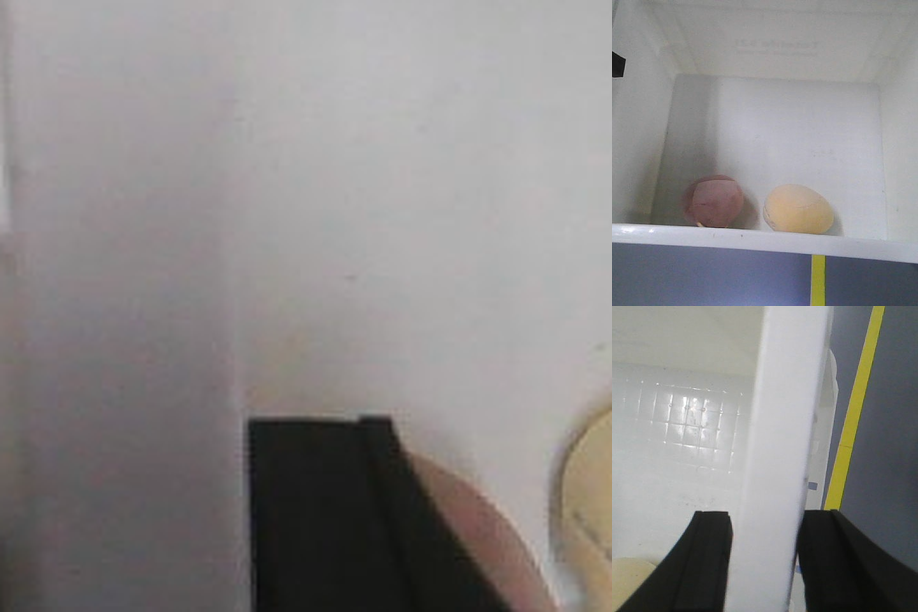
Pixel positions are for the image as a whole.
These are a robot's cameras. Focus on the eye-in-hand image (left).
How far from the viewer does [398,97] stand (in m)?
0.351

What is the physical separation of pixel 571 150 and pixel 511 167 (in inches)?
0.74

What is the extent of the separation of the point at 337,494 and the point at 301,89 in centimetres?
25.5

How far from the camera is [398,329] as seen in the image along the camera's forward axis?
0.365 meters

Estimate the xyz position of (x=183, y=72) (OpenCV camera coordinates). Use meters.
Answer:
(-0.007, -0.013, 0.073)

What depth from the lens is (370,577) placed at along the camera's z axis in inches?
3.51

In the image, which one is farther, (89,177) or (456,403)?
(456,403)

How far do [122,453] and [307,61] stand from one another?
0.271 m

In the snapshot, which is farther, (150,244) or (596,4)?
(596,4)

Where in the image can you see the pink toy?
(494, 533)

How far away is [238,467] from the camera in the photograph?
0.080 metres

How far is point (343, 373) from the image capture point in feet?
1.196

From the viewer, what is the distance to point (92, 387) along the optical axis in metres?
0.076

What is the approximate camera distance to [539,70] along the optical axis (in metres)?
0.364

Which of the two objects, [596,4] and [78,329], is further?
[596,4]

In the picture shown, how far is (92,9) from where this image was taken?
0.234 feet

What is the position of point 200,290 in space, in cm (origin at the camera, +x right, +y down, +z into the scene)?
(-0.6, -0.1, 7.6)
